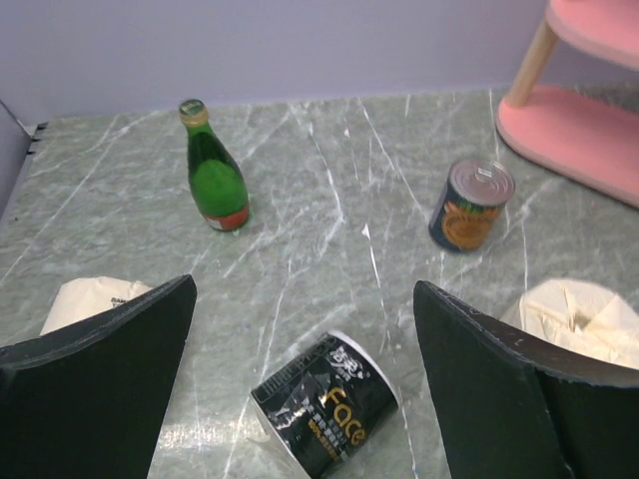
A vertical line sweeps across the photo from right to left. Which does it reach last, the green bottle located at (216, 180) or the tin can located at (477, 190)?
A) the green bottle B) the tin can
A) the green bottle
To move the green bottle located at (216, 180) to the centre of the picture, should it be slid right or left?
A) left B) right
B) right
